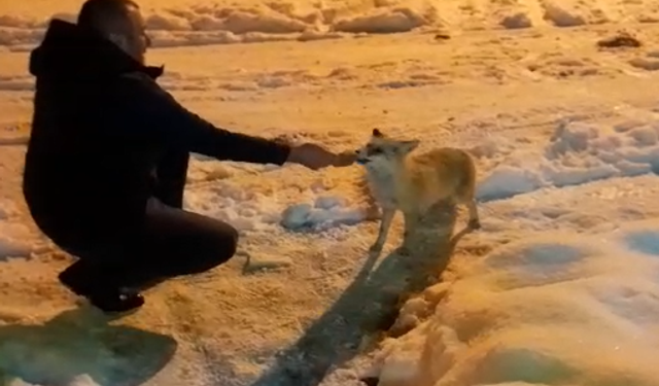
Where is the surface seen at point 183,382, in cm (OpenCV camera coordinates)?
(-45, 59, 318)

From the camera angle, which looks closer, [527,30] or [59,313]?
[59,313]

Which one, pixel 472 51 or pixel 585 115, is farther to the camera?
pixel 472 51

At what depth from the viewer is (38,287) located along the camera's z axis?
368 centimetres

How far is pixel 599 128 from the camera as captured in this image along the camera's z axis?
476cm

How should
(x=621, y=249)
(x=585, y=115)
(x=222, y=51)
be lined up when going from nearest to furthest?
(x=621, y=249)
(x=585, y=115)
(x=222, y=51)

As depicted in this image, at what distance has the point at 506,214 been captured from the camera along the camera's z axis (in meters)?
4.16

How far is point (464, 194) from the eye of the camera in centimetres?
400

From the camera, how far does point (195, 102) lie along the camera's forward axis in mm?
5277

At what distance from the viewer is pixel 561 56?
5.95 metres

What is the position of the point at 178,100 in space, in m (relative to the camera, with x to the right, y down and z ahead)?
(-0.78, -0.48, 5.29)

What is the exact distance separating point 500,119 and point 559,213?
1012 millimetres

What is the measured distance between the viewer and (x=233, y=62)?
19.1ft

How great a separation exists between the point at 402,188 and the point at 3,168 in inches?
74.0

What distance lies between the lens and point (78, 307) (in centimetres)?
354

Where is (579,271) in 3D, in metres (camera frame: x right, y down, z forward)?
(0.78, 0.24, 3.20)

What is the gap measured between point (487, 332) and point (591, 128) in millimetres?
2087

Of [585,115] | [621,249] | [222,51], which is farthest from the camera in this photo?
[222,51]

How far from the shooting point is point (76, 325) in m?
3.43

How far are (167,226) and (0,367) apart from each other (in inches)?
26.6

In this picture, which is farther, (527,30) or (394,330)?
(527,30)

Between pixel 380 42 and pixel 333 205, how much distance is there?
226 cm

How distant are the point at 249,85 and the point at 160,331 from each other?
2332 millimetres
